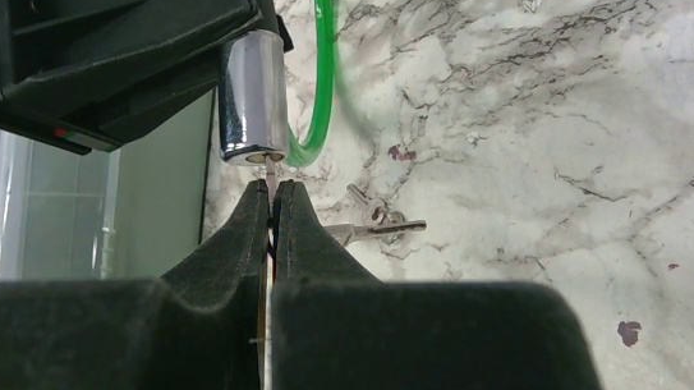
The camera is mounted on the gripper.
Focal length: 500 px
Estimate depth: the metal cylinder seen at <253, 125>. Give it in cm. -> 14.9 cm or so.
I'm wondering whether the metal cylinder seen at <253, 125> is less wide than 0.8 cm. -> Nope
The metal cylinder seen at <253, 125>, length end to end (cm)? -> I'd say 4.1 cm.
